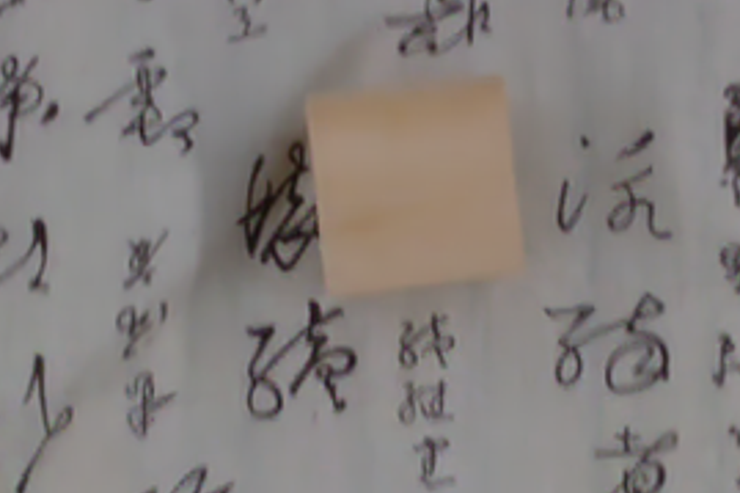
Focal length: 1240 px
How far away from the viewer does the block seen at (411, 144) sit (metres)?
0.372 metres

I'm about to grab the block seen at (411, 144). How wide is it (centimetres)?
5.9 centimetres

